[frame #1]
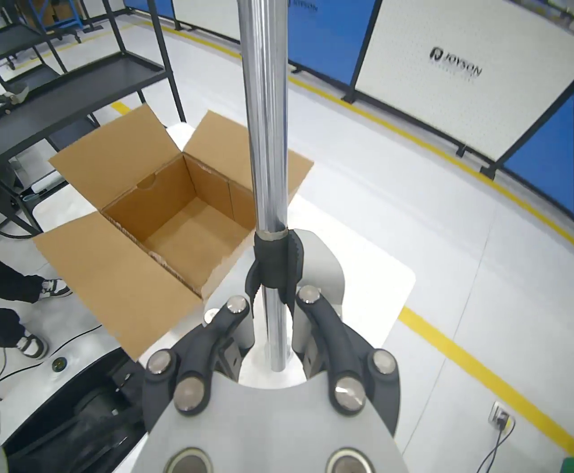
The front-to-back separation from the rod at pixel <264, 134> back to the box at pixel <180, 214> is 0.52 meters.
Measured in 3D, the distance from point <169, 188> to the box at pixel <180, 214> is 0.09 meters.
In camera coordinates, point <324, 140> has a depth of 1.88 meters.
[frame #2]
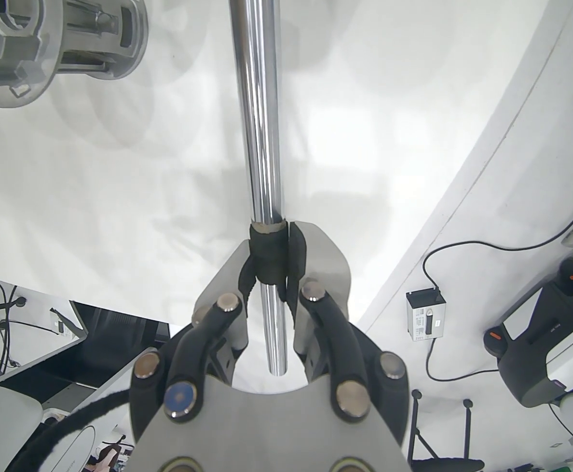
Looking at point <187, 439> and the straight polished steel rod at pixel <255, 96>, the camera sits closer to point <187, 439>.
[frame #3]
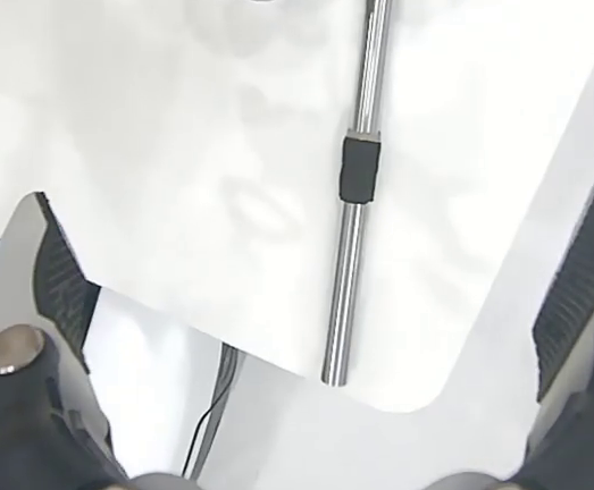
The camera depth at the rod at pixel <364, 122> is 0.28 meters.
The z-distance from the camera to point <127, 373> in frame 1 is 0.75 meters.
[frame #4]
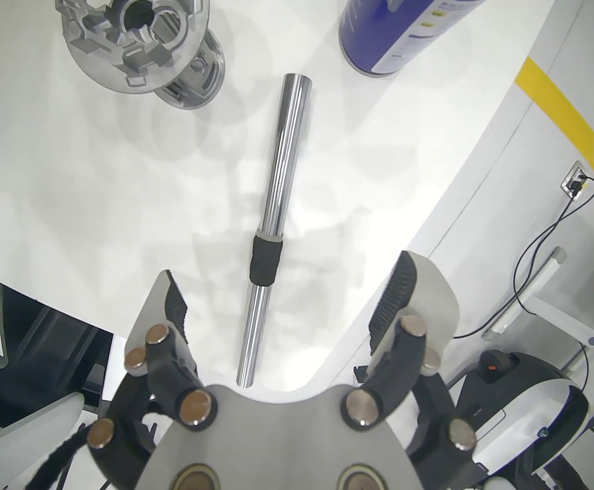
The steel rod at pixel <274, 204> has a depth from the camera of 0.14 meters.
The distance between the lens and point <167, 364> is 0.07 meters.
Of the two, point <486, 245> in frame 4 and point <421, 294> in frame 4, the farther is point <486, 245> in frame 4.
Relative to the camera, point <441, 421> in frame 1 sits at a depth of 0.90 meters.
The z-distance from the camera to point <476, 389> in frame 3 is 0.95 meters.
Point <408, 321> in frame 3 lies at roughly 0.31 meters from the camera.
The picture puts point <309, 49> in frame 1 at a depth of 2.21 meters.
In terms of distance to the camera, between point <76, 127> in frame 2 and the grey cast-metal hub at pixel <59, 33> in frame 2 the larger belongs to point <76, 127> in frame 2.
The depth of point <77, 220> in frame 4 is 0.15 meters.
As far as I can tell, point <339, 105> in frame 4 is 0.13 meters from the camera.
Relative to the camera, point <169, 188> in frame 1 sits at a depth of 0.55 meters.
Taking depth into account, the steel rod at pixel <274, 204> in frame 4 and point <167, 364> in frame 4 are 0.10 meters apart.
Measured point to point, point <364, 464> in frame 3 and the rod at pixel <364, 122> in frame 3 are 0.85 meters apart.
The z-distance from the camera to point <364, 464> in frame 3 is 1.01 meters.
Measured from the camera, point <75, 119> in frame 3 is 0.32 meters away.
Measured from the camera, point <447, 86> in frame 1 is 1.66 meters away.
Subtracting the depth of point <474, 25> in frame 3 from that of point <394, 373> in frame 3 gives 0.06 meters.
